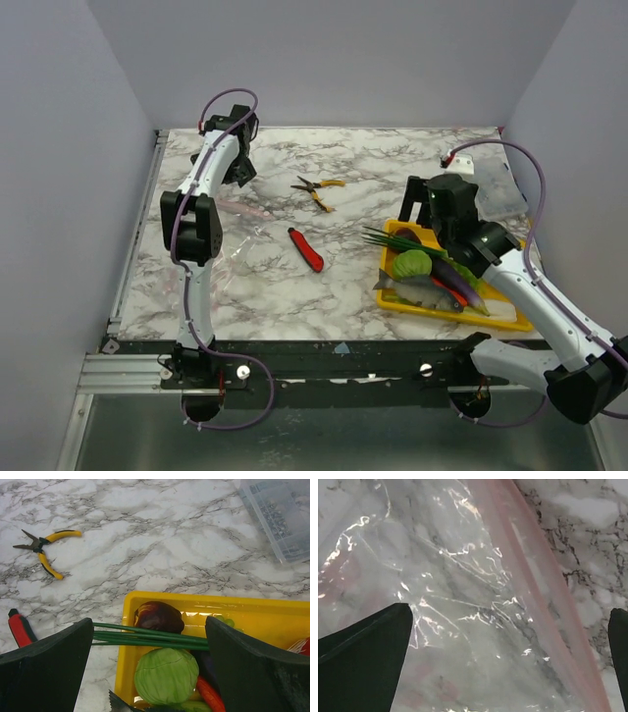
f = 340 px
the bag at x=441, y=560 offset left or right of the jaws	5.3 cm to the left.
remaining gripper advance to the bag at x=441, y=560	8.9 cm.
